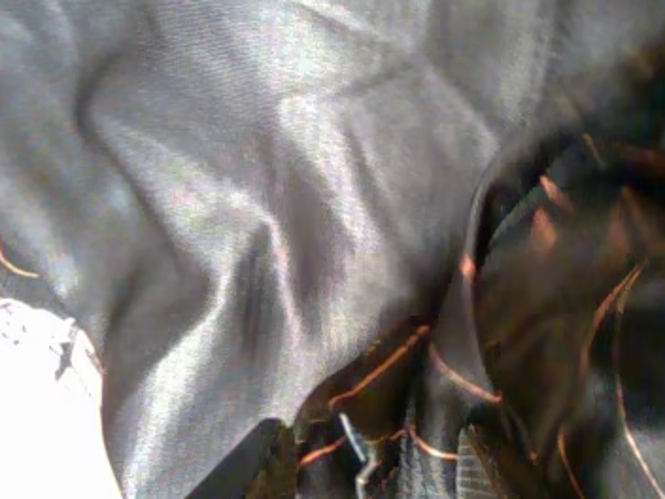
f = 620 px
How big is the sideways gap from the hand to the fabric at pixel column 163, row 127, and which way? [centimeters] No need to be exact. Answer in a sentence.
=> The lateral move that lines the hand up with the fabric at pixel column 163, row 127 is 5 cm left.
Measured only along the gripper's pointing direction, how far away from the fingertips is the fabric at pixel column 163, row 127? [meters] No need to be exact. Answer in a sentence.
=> In the pointing direction, the distance still to close between the jaws and the fabric at pixel column 163, row 127 is 0.06 m.
